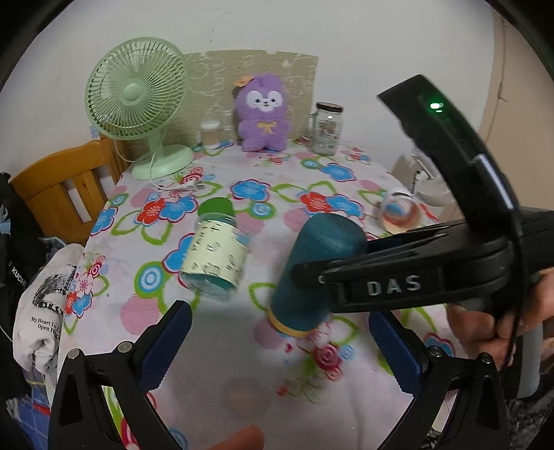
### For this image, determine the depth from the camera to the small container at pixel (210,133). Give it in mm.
The distance between the lens and the small container at pixel (210,133) is 497 mm.

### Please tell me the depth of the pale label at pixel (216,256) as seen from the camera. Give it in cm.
Measured from the camera, the pale label at pixel (216,256) is 20 cm away.

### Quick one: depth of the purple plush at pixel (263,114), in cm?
The purple plush at pixel (263,114) sits 46 cm from the camera.

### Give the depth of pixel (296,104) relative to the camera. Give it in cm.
Pixel (296,104) is at a depth of 54 cm.

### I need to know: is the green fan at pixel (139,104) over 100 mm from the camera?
yes

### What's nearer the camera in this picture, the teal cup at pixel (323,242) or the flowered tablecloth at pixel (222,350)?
In this photo, of the teal cup at pixel (323,242) and the flowered tablecloth at pixel (222,350), the one closer to the camera is the teal cup.

